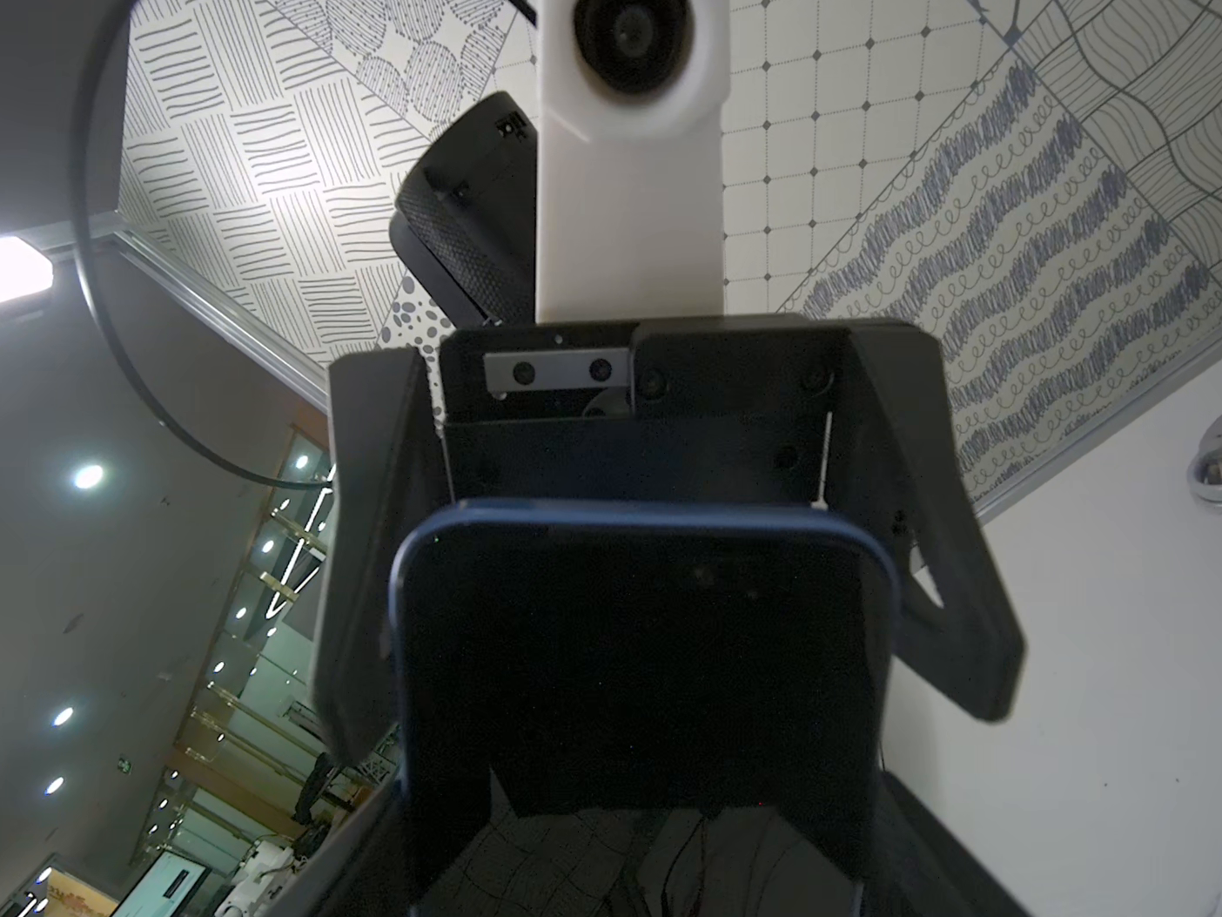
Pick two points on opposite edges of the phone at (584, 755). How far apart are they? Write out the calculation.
Physical size: about 6.8 cm
Endpoints: (403, 752), (876, 762)
Apparent size = sqrt((876 - 403)^2 + (762 - 752)^2) = 473 px
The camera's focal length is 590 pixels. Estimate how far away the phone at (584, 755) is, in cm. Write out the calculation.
Depth = focal length * physical size / apparent size = 590 * 6.8 / 473 = 8.5 cm
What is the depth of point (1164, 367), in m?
0.540
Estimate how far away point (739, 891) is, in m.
0.087
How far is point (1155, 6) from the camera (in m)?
0.424
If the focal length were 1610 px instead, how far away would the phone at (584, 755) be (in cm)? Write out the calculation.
Depth = focal length * physical size / apparent size = 1610 * 6.8 / 473 = 23.1 cm
